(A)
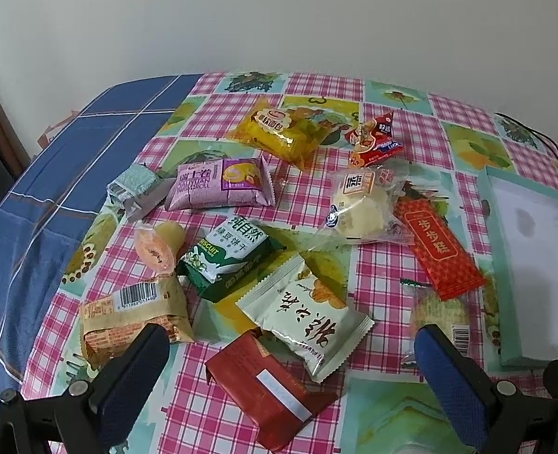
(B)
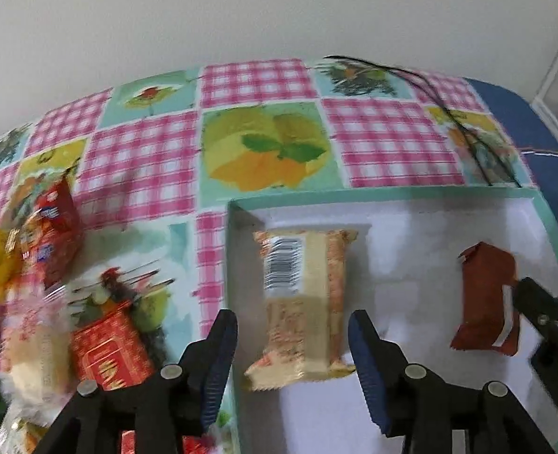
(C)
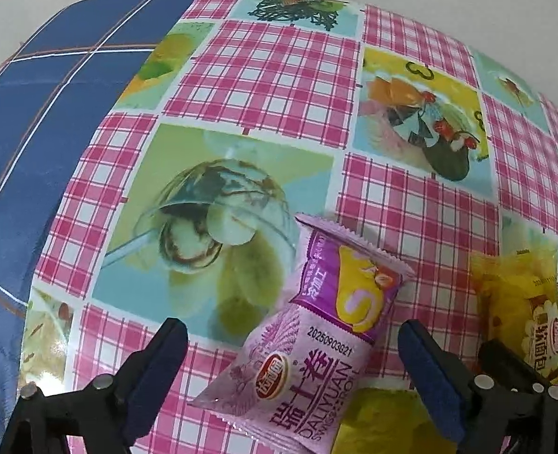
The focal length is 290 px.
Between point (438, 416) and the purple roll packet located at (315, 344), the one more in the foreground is point (438, 416).
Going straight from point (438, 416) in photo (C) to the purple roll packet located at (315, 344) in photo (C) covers 5.3 centimetres.
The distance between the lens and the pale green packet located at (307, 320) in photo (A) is 19.7 centimetres.
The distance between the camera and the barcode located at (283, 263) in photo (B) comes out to 15.9 centimetres.
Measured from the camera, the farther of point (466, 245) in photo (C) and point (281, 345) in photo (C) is point (466, 245) in photo (C).
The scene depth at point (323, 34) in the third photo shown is 21.1 centimetres.
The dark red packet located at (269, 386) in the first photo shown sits 16.3 centimetres from the camera.
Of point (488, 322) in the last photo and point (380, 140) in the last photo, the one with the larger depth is point (380, 140) in the last photo.
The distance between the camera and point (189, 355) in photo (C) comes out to 12.8 centimetres.
